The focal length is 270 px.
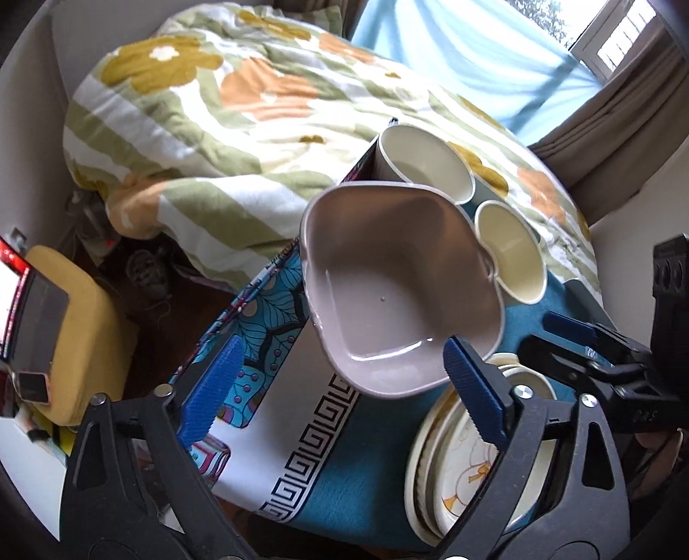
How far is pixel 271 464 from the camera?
0.506 feet

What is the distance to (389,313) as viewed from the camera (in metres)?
0.22

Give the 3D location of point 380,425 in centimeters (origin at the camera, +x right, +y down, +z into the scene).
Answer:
(3.0, 12.8, 18.9)

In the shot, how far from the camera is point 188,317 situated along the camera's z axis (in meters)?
0.81

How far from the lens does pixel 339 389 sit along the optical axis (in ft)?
0.64

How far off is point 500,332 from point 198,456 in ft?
0.81

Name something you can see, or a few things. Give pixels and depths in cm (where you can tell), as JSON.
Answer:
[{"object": "pale blue curtain", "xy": [452, 52]}, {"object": "greyish-mauve square bowl", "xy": [396, 293], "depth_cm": 22.5}, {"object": "floral striped quilt", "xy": [193, 129], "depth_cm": 42.8}, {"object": "teal patterned cloth", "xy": [301, 435], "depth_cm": 17.1}, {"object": "yellow cushion", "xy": [86, 328]}]

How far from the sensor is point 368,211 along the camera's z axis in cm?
20.0

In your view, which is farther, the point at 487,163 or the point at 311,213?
the point at 487,163

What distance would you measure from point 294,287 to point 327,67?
0.82 metres

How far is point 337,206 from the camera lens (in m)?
0.19

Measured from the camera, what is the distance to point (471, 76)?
95.2 centimetres

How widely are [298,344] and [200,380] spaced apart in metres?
0.12

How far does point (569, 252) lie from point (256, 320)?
107.1 cm

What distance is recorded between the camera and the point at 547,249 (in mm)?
681

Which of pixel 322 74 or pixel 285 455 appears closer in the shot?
pixel 285 455

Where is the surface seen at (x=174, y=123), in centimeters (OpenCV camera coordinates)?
(-35.3, -30.6, 40.4)

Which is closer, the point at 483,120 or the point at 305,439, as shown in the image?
the point at 305,439
